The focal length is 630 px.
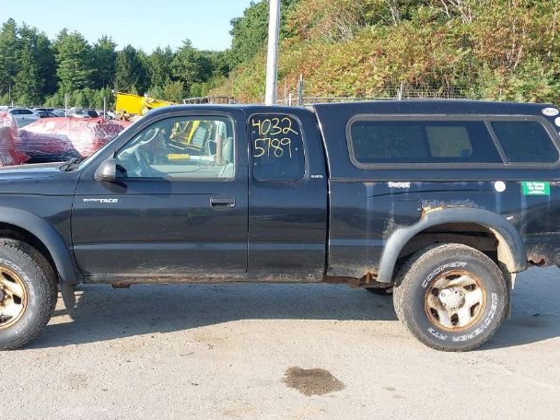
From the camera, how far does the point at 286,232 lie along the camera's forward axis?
493 centimetres

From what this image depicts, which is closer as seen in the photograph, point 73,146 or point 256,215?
point 256,215

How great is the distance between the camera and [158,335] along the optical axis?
521cm

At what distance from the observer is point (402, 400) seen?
4192 mm

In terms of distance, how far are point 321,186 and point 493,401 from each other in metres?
1.94

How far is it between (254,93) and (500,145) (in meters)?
25.0

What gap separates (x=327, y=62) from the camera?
65.3ft

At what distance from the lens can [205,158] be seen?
5024 mm

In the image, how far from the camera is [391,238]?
4.99 meters

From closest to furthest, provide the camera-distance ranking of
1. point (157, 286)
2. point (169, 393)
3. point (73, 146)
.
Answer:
1. point (169, 393)
2. point (157, 286)
3. point (73, 146)

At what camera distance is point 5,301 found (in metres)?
4.79

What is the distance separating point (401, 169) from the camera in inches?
198

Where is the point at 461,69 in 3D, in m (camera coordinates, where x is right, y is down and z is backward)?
(4.94, -3.82, -17.41)

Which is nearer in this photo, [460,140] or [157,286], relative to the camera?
[460,140]

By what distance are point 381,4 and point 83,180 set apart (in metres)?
20.4

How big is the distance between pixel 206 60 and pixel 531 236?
76286 millimetres

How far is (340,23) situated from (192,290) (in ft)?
65.4

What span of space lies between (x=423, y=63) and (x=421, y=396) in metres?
14.6

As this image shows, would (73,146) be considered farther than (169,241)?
Yes

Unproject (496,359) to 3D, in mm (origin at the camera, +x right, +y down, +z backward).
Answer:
(1697, 1174, -5017)

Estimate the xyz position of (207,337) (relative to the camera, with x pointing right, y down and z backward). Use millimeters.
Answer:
(-604, 1064, -5210)

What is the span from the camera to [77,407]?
3.89 metres

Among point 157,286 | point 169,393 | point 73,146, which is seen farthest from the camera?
point 73,146
